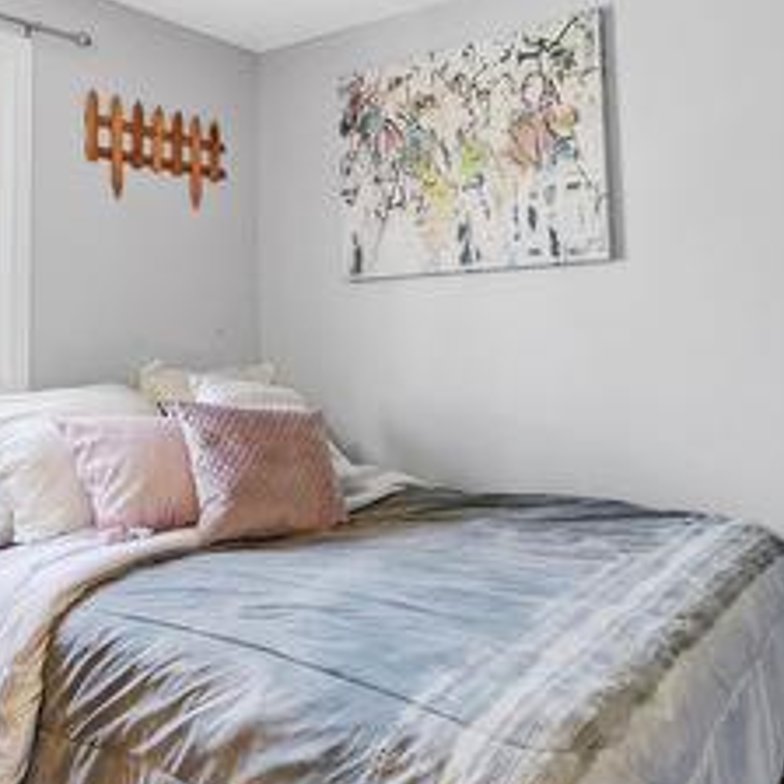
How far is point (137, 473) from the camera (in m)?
2.139
